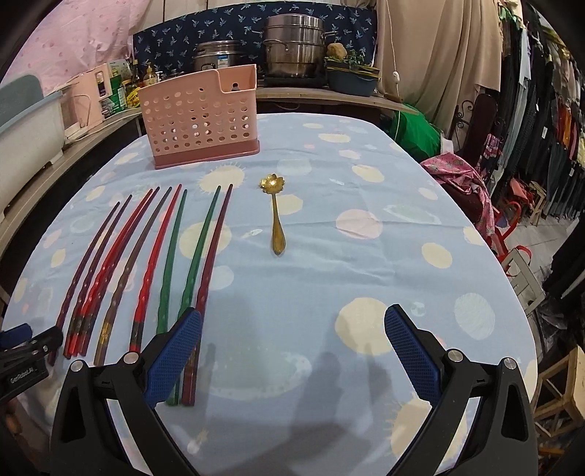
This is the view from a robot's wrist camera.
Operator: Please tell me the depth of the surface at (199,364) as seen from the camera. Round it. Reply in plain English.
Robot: From the viewpoint of this photo, the surface at (199,364) is 5in away.
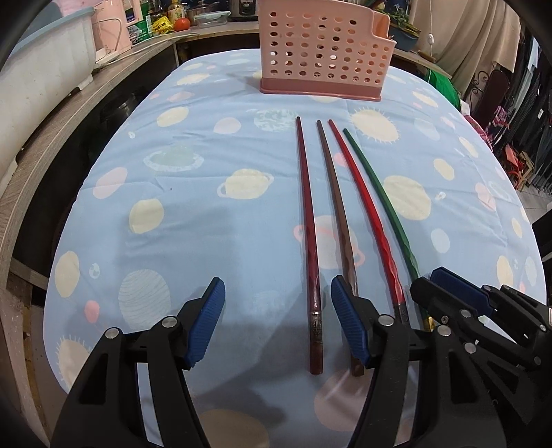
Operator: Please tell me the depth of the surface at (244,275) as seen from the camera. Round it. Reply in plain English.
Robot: From the viewpoint of this photo, the surface at (244,275) is 5in away.
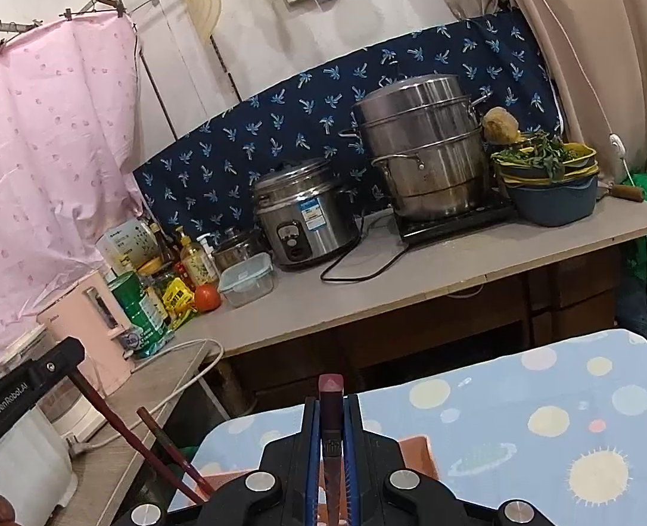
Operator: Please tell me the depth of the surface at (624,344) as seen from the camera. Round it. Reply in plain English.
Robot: From the viewpoint of this photo, the surface at (624,344) is 14in away.
